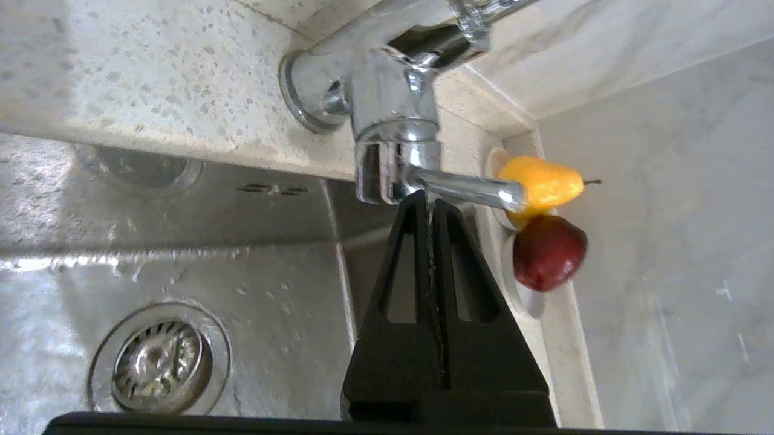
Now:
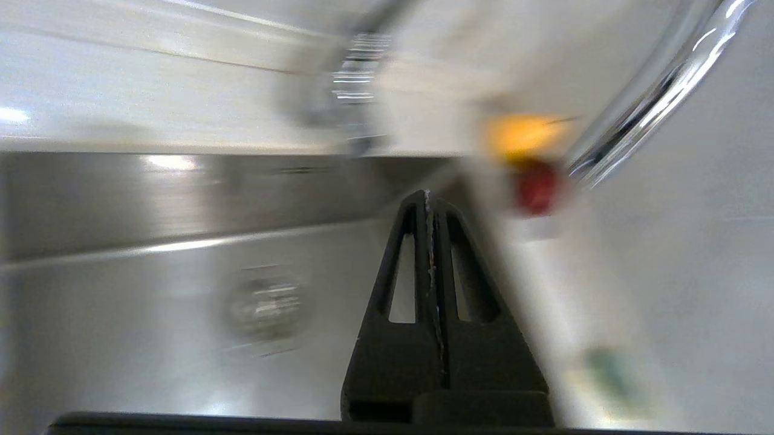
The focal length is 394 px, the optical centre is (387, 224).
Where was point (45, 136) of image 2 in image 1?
out of view
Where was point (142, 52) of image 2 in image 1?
out of view
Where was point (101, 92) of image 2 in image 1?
out of view
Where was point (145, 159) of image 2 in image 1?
out of view
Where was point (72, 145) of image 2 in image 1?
out of view
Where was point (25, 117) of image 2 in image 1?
out of view
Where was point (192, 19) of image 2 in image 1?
out of view
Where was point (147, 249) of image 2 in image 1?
out of view
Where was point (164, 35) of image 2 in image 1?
out of view
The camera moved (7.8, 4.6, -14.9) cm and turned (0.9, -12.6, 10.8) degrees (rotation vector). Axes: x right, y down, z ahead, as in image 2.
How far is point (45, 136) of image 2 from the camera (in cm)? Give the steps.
In image 1: out of view, so can't triangulate
Depth ≈ 25.0 cm
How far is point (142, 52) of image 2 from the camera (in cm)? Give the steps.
In image 1: out of view, so can't triangulate
Depth ≈ 31.3 cm
